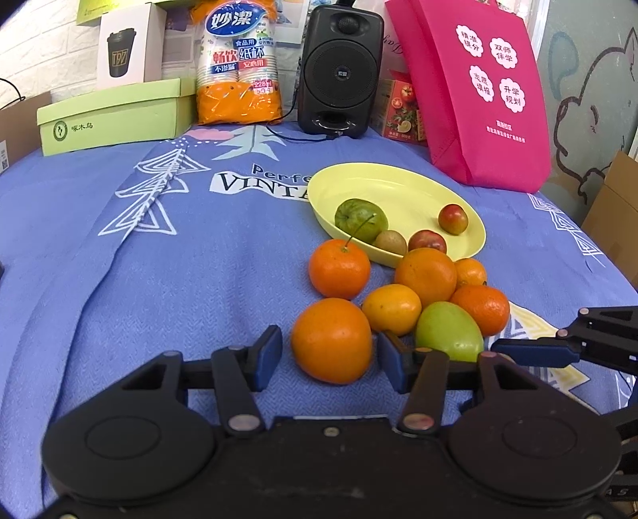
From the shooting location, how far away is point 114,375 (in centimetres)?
12.3

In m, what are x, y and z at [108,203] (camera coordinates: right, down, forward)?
(-0.223, -0.062, 0.238)

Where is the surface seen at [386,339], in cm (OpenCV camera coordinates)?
(2.7, 3.4, 13.1)

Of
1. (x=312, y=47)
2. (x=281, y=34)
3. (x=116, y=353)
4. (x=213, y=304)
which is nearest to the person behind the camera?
(x=116, y=353)

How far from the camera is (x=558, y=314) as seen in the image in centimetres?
20.6

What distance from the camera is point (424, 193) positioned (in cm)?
35.0

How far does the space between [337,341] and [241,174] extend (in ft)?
0.806

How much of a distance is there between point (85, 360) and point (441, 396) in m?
0.179

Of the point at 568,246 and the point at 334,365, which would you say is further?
the point at 568,246

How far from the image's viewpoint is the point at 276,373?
0.149 m

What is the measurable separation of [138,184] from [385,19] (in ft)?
1.807

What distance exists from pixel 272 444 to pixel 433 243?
206mm

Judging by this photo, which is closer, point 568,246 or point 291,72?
point 568,246

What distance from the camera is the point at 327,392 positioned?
0.476 feet

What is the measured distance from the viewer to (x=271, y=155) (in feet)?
1.207

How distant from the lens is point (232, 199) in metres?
0.272

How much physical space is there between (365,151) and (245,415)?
431mm

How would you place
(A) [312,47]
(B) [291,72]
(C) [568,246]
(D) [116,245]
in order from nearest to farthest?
(D) [116,245]
(C) [568,246]
(A) [312,47]
(B) [291,72]

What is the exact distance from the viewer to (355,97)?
1.430 ft

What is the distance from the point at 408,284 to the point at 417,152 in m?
0.366

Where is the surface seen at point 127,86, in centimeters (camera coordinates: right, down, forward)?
(-30.0, -26.6, 31.0)

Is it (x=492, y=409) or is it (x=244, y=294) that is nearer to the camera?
(x=492, y=409)

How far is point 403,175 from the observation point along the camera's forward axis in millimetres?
359
